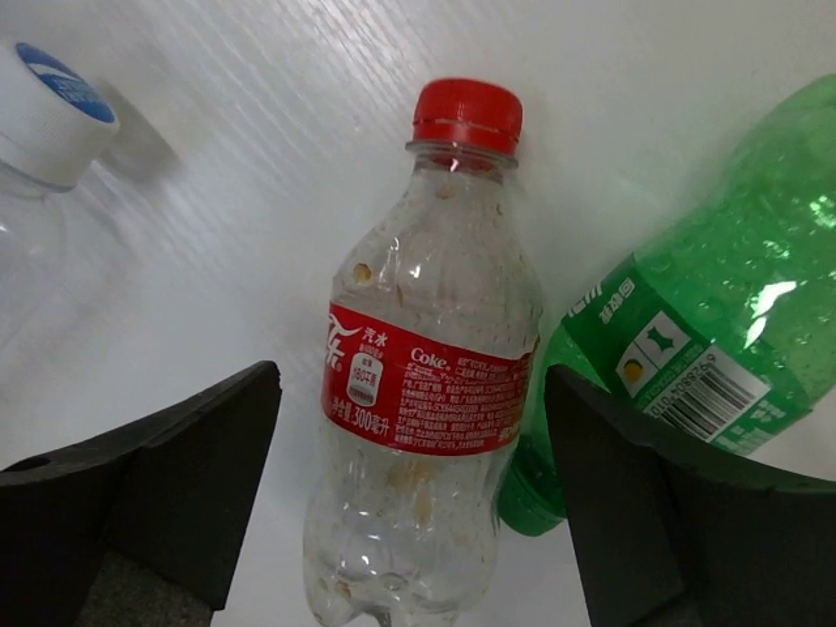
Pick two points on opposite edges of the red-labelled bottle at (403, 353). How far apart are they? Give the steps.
Actual size ≈ 5.5 cm
Edge pixels: (327, 345), (529, 368)
Apparent size = √((529 − 327)² + (368 − 345)²) = 203 px
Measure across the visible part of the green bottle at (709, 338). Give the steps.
Actual size ≈ 5.7 cm
Edge pixels: (630, 258), (792, 422)
Apparent size = √((792 − 630)² + (422 − 258)²) = 231 px
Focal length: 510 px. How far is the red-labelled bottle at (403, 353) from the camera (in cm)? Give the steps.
Depth = focal length × actual size ÷ apparent size = 510 × 5.5 ÷ 203 = 13.8 cm
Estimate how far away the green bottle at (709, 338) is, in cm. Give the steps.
Depth = focal length × actual size ÷ apparent size = 510 × 5.7 ÷ 231 = 12.6 cm
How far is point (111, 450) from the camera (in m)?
0.082
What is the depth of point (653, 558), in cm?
7.6
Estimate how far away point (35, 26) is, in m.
0.151
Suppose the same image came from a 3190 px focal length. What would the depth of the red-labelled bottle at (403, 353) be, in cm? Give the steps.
Depth = focal length × actual size ÷ apparent size = 3190 × 5.5 ÷ 203 = 86.4 cm
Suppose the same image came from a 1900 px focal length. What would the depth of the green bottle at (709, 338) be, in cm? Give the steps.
Depth = focal length × actual size ÷ apparent size = 1900 × 5.7 ÷ 231 = 46.9 cm
